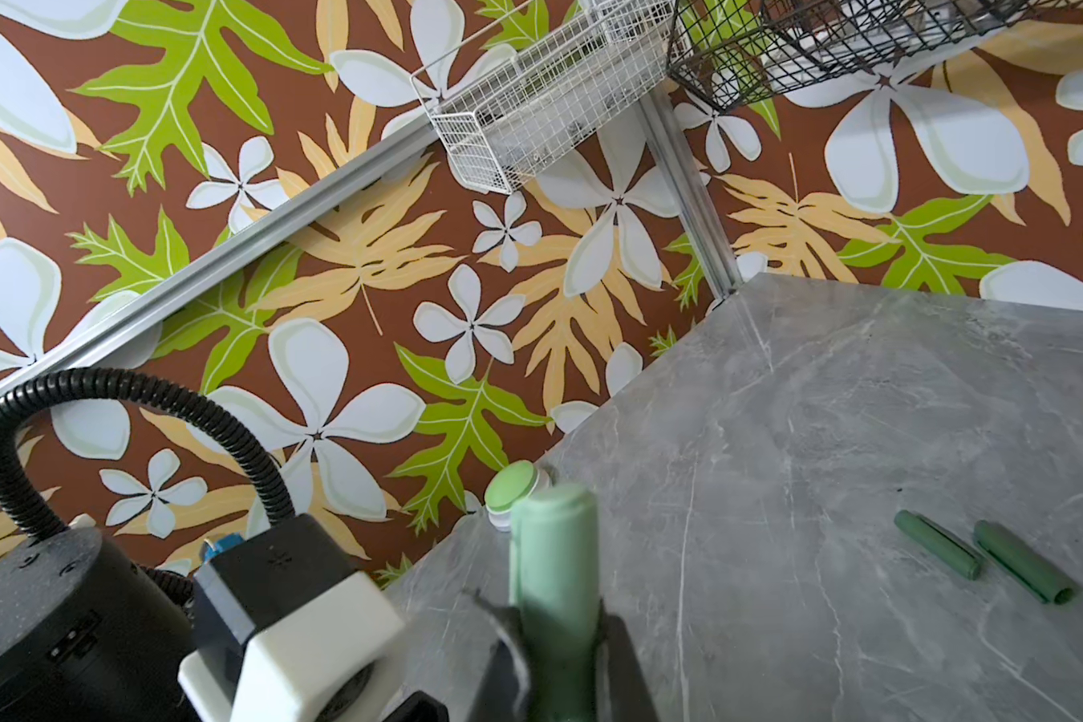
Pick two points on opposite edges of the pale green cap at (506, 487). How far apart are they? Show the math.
Real span ≈ 7.2 cm
Edges: (486, 505), (534, 465)
Span in the image = √((534 − 486)² + (505 − 465)²) = 62 px
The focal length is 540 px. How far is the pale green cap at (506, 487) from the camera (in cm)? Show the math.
Depth = focal length × real span / span in the image = 540 × 7.2 / 62 = 62.7 cm
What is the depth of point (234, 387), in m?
0.628
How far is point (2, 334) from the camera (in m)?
0.539
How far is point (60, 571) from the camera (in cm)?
17.4
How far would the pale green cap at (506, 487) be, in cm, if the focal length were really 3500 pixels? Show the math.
Depth = focal length × real span / span in the image = 3500 × 7.2 / 62 = 406.5 cm
